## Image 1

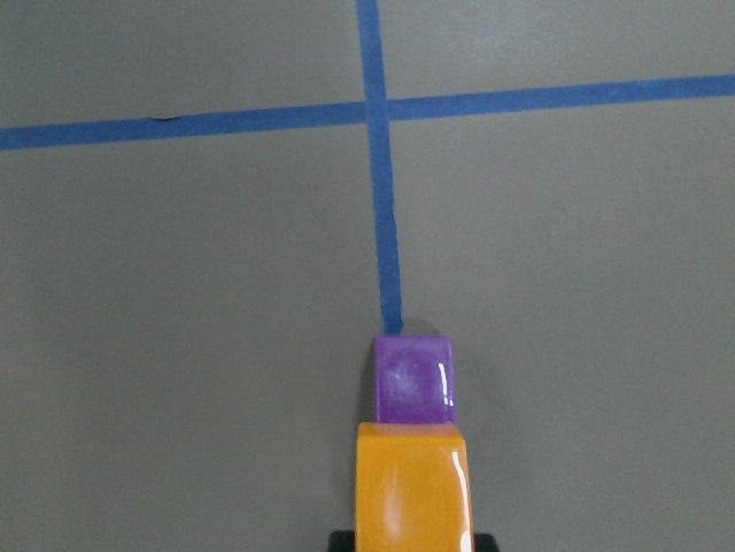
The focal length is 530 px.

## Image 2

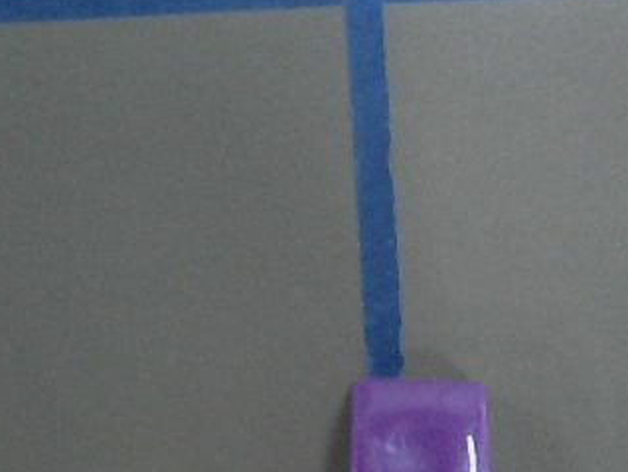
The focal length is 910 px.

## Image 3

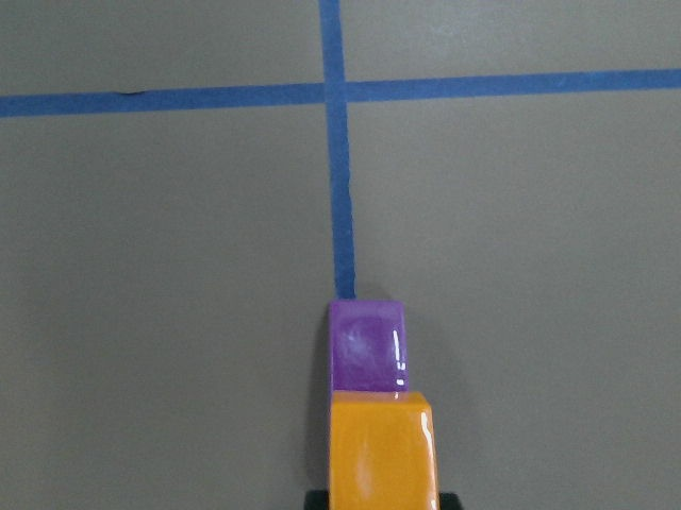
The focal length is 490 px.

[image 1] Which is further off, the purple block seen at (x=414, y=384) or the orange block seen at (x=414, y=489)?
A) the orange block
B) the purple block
B)
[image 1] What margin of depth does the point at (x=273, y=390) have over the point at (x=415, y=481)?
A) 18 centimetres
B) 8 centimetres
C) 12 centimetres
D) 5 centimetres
B)
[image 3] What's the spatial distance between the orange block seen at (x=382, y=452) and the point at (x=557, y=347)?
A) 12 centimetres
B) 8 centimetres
A)
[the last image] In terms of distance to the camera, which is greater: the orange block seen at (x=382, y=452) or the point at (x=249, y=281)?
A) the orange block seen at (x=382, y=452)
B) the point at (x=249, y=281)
B)
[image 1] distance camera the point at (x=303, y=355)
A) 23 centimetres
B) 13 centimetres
A)
